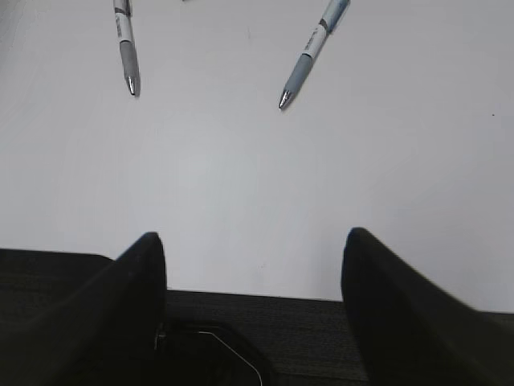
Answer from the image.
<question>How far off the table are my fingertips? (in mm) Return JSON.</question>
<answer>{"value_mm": 194}</answer>
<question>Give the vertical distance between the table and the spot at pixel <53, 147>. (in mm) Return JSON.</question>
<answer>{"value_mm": 0}</answer>
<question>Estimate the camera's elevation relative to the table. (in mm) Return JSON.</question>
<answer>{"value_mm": 317}</answer>
